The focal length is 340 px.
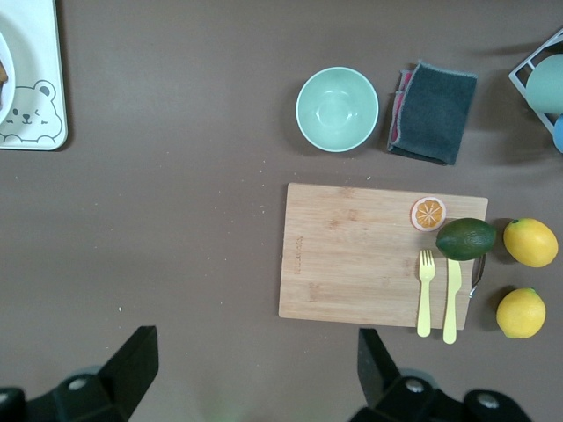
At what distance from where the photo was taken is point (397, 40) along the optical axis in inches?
20.70

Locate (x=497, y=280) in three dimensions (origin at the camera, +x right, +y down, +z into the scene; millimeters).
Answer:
(375, 119, 591)

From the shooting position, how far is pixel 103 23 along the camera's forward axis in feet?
1.75

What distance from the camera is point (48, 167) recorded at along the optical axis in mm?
578

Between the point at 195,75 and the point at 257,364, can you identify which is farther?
the point at 257,364

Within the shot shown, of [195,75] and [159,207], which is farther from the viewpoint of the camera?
[159,207]

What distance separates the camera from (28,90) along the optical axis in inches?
21.68

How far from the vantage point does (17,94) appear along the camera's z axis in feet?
1.81

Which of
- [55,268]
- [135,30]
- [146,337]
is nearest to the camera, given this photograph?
[146,337]

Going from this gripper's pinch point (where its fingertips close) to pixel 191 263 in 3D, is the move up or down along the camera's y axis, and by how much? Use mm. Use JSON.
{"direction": "down", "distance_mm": 31}

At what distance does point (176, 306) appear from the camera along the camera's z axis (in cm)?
62.0

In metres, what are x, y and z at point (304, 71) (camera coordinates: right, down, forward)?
(0.033, -0.223, 0.538)

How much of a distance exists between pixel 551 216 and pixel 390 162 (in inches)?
11.43

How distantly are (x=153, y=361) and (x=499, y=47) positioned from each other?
2.069 feet

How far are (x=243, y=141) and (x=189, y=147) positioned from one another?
90mm

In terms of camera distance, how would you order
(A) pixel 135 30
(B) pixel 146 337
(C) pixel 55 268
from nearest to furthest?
(B) pixel 146 337, (A) pixel 135 30, (C) pixel 55 268

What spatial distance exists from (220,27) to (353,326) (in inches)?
21.74

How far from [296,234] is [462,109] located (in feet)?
1.08

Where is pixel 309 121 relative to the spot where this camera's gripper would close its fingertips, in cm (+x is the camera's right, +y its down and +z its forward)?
(5.0, -20.0, 36.3)

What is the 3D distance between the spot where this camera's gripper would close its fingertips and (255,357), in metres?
0.52

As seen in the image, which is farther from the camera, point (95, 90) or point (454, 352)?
point (454, 352)

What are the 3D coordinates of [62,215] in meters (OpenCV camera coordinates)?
(-0.389, 0.006, 0.593)

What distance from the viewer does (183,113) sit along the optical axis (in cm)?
55.6

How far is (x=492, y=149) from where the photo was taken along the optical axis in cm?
55.1

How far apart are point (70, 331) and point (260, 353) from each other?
36.0cm

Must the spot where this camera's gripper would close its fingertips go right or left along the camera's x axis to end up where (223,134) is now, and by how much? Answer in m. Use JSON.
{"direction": "left", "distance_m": 0.088}

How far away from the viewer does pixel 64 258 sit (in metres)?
0.61
